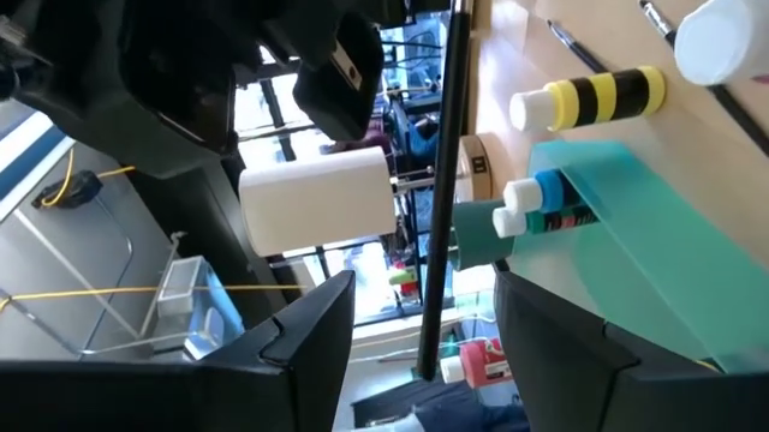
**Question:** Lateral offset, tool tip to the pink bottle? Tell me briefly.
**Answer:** 9.0 cm right.

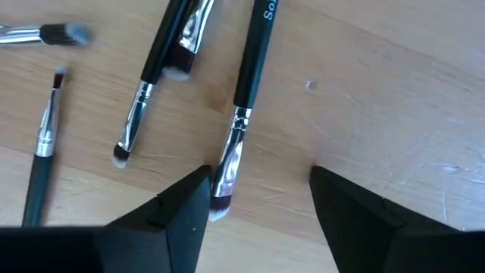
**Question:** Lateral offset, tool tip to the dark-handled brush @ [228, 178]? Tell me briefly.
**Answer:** 1.6 cm left.

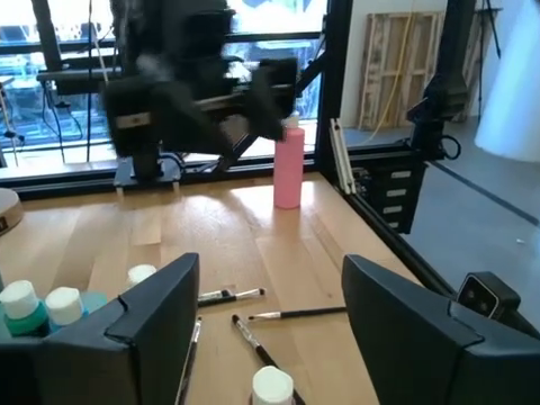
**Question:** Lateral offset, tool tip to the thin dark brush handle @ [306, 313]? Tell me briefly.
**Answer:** 7.0 cm right.

